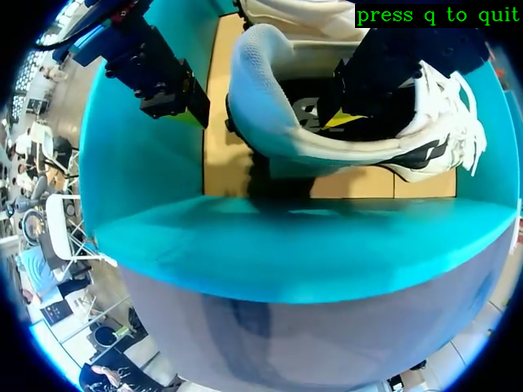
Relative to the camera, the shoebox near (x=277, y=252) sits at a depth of 0.058 m.
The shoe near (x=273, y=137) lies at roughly 0.076 m from the camera.
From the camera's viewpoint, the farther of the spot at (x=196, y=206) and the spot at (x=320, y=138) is the spot at (x=196, y=206).
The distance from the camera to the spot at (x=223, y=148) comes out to 0.175 m.
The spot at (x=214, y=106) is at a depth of 0.173 m.
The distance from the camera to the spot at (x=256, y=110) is 0.062 m.
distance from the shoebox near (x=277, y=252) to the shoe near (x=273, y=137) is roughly 0.050 m
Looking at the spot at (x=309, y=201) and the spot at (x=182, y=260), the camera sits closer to the spot at (x=182, y=260).
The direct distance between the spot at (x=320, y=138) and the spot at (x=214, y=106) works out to 0.143 m.
